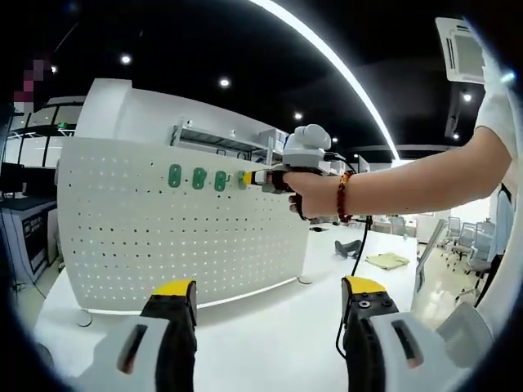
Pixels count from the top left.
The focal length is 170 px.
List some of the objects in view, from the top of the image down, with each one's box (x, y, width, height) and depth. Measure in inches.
- white pegboard: [58, 137, 250, 174], 10.1 in
- green oval plastic part: [168, 164, 13, 24], 12.0 in
- green oval plastic part: [192, 167, 15, 22], 13.3 in
- green oval plastic part: [214, 171, 16, 21], 14.6 in
- beaded bracelet: [337, 171, 15, 52], 8.4 in
- gray office chair: [390, 216, 17, 19], 89.3 in
- dark gray plastic stand: [334, 240, 28, 18], 32.7 in
- yellow-green cloth: [365, 252, 44, 18], 27.8 in

